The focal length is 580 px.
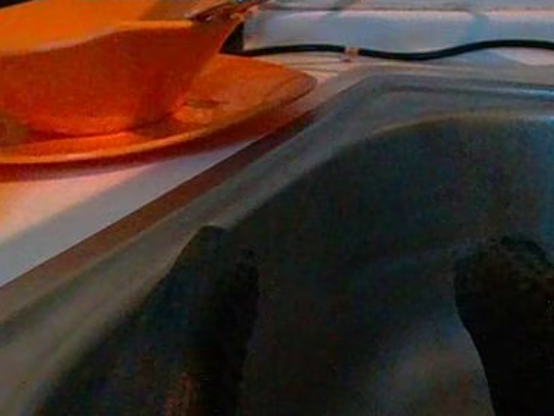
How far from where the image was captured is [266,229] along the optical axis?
0.24m

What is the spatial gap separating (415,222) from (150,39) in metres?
0.17

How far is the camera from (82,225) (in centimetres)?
22.2

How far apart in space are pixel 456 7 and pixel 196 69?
212 mm

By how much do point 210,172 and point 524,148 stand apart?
177 mm

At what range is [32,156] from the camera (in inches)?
10.53

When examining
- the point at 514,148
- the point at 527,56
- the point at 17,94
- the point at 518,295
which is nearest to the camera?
the point at 518,295

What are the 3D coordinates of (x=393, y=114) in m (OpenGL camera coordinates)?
(0.066, 0.053, -0.322)

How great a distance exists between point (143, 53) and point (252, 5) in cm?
5.9

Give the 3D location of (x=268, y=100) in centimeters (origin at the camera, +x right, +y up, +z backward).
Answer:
(-0.4, 5.7, -30.3)

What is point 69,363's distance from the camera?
157 millimetres

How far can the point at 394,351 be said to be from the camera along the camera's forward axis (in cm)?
33.3

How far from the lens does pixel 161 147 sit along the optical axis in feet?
0.95

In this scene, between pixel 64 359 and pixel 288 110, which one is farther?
pixel 288 110

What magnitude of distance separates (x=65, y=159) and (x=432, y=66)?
24.9 centimetres

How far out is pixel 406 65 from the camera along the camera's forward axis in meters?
0.40

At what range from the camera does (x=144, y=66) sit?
0.891ft

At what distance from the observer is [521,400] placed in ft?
0.26

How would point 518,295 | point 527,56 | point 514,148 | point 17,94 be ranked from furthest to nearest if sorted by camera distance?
1. point 527,56
2. point 514,148
3. point 17,94
4. point 518,295

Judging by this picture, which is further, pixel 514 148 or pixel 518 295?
pixel 514 148

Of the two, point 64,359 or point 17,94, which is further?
point 17,94

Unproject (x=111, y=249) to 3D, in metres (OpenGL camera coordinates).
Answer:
(-0.056, -0.014, -0.199)
